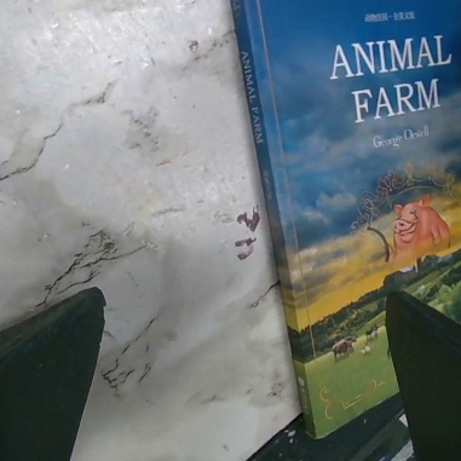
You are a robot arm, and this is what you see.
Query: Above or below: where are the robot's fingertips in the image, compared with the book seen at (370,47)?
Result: below
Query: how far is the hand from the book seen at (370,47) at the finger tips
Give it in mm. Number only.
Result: 123
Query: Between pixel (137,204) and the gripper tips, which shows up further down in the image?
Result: the gripper tips
